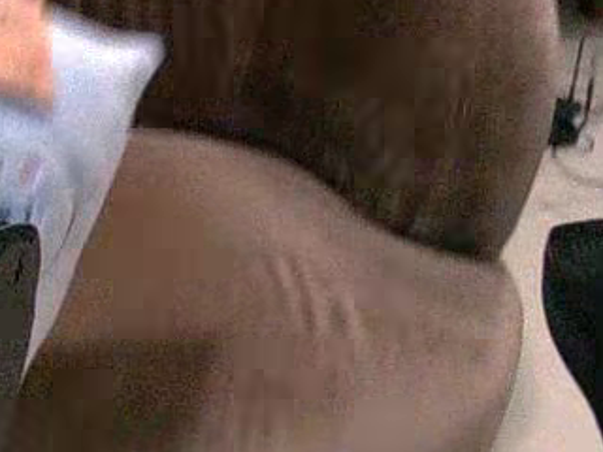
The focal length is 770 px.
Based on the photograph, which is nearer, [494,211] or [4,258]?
[4,258]

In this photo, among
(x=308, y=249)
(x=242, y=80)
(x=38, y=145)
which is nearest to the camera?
(x=38, y=145)

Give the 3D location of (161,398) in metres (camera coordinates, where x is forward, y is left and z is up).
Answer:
(0.459, 0.085, -0.103)

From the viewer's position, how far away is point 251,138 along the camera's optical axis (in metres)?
0.81

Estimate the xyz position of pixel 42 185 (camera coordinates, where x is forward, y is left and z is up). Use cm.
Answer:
(27.3, 9.5, 1.5)

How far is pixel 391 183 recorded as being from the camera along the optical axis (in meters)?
0.67

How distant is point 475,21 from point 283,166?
0.810 ft

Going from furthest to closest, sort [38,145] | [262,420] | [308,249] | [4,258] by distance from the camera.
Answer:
1. [308,249]
2. [262,420]
3. [38,145]
4. [4,258]

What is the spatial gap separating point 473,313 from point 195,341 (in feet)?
0.74

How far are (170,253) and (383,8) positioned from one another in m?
0.29

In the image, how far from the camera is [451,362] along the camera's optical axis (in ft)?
1.80

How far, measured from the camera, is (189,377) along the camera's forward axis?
0.47m

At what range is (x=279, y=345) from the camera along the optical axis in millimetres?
509

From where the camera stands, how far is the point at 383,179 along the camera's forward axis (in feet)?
2.22

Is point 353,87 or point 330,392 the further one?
point 353,87

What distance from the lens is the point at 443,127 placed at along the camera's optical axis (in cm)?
62.8

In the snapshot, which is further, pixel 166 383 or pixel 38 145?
pixel 166 383

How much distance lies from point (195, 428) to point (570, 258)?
1.254ft

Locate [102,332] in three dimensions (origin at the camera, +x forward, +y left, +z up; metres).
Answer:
(0.487, 0.129, -0.068)

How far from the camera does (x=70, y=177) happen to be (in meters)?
0.29

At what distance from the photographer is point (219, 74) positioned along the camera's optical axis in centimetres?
80.1

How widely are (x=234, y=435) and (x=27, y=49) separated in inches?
10.35
